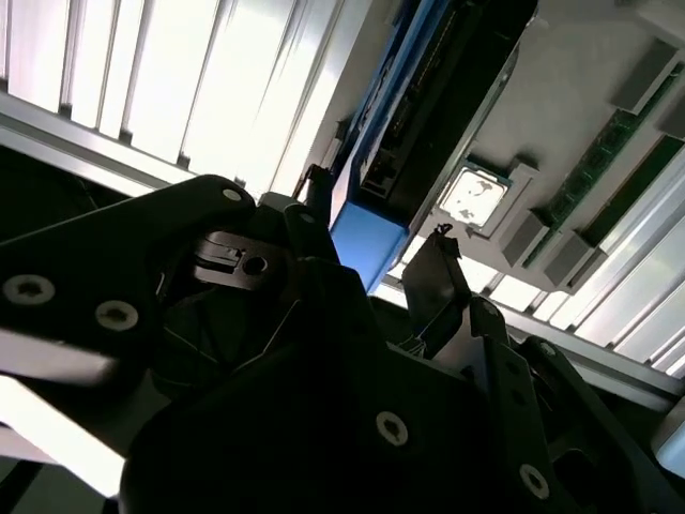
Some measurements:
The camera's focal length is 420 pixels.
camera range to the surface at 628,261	0.303m
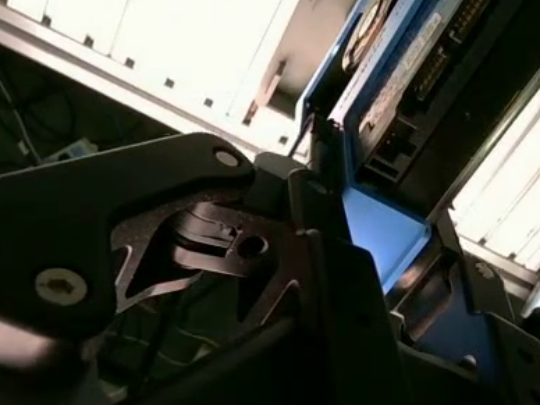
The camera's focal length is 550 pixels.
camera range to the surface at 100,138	1.425m
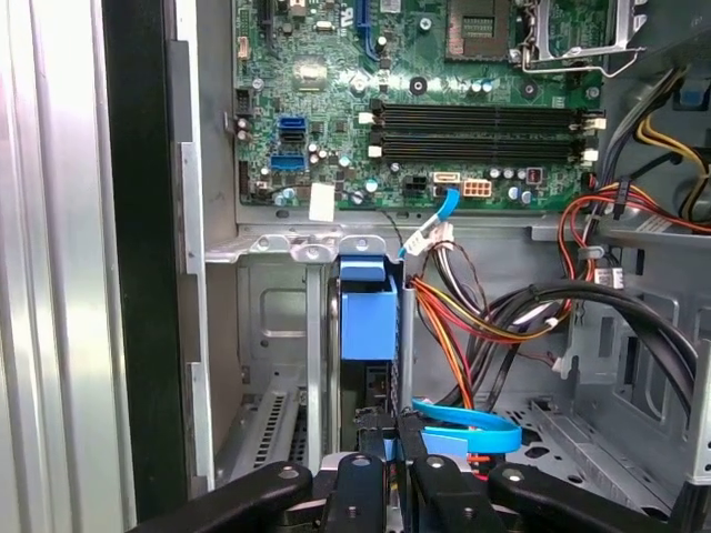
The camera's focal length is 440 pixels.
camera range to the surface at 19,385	0.324m
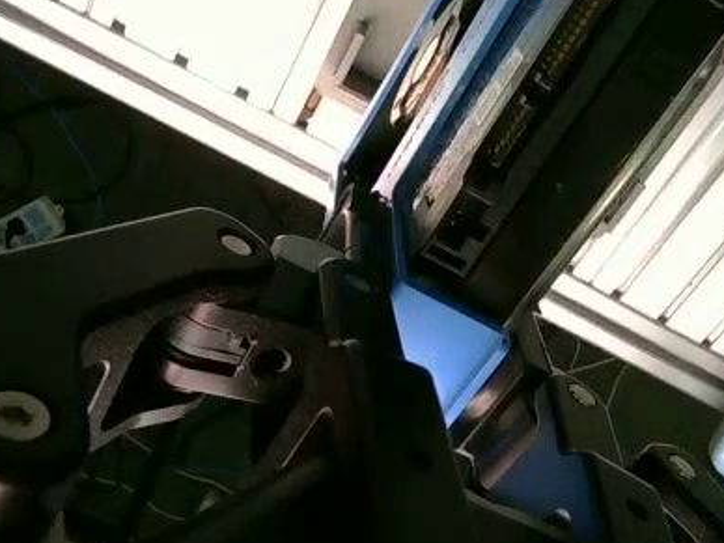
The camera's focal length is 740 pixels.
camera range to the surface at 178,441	1.537m
